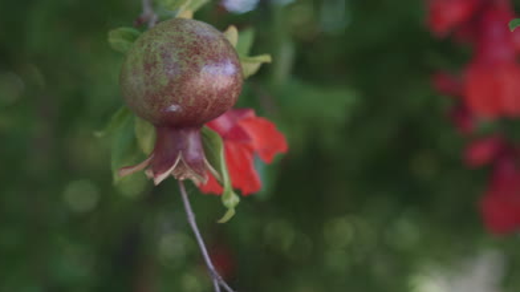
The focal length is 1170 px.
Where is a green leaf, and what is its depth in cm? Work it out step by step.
Position in the image: (222, 167)
Edges: (208, 128), (232, 217)
Size in the image = √((232 − 208)² + (217 − 128)²) = 92 px
Physical size ≈ 3.6 cm
Distance from the camera = focal length × physical size / size in the image = 1170 × 3.6 / 92 = 45.8 cm
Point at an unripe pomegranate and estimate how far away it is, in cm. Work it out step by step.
Position in the image: (179, 92)
Edges: (170, 174), (187, 20)
Size in the image = √((187 − 170)² + (174 − 20)²) = 155 px
Physical size ≈ 5.7 cm
Distance from the camera = focal length × physical size / size in the image = 1170 × 5.7 / 155 = 43.0 cm
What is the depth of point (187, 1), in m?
0.480
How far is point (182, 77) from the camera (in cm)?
42.9
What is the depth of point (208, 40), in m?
0.438
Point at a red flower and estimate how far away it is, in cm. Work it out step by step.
Position in the image: (244, 147)
Edges: (219, 194), (254, 110)
Size in the image = √((254 − 219)² + (194 − 110)²) = 91 px
Physical size ≈ 3.9 cm
Distance from the camera = focal length × physical size / size in the image = 1170 × 3.9 / 91 = 50.1 cm
